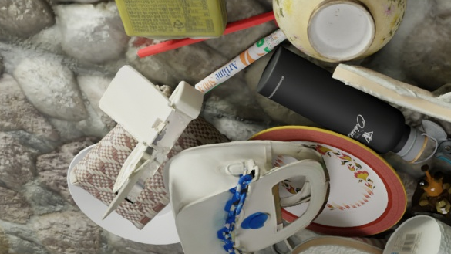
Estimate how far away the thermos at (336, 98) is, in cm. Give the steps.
Opposite edges: (265, 67), (431, 157)
Real size across the view ≈ 22.6 cm
Size in pixels = √((431 - 265)² + (157 - 67)²) = 189 px
Focal length ≈ 710 px
Distance from the camera = focal length × real size / size in pixels = 710 × 22.6 / 189 = 84.9 cm
